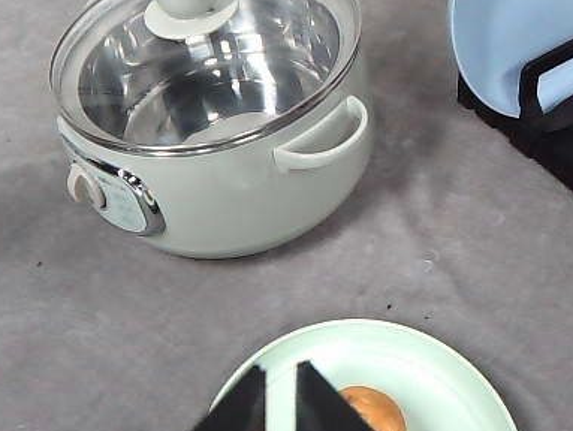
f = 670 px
What's nearer the camera in this picture, the spot at (36, 11) or the spot at (201, 349)?

the spot at (201, 349)

What's nearer the camera in this picture, the spot at (231, 169) or the spot at (50, 346)?

the spot at (231, 169)

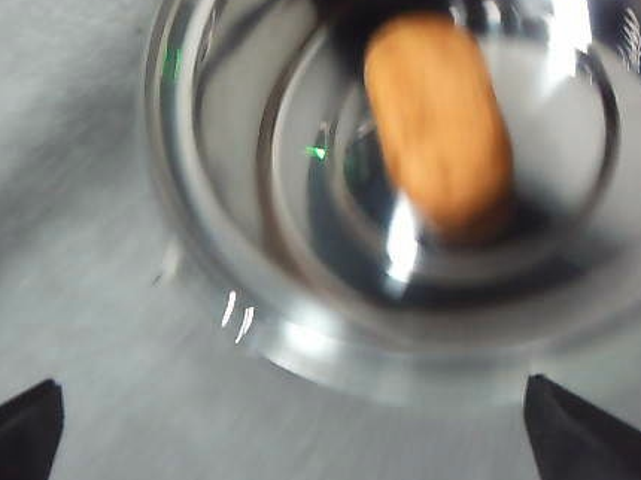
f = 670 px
What's nearer the camera in this picture, the spot at (172, 23) or the spot at (377, 377)?

the spot at (377, 377)

What's nearer the camera in this picture, the spot at (282, 128) or the potato seen at (440, 128)?

the potato seen at (440, 128)

